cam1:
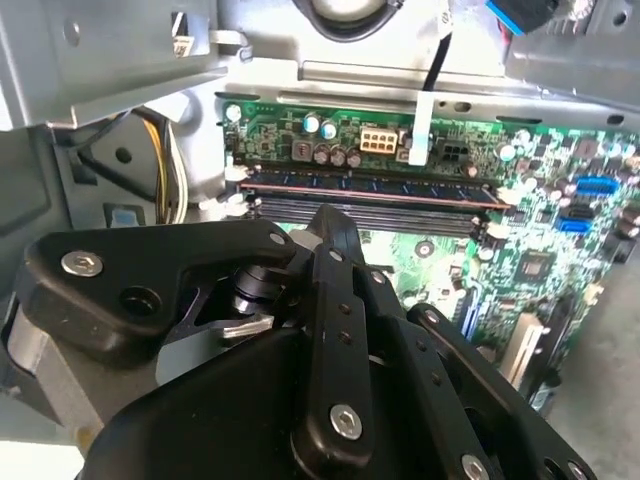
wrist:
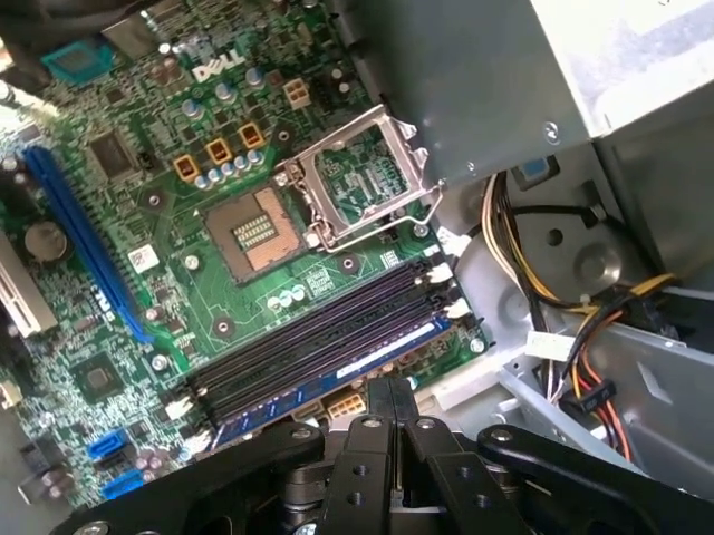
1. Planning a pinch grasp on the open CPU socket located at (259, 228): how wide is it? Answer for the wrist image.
approx. 3.9 cm
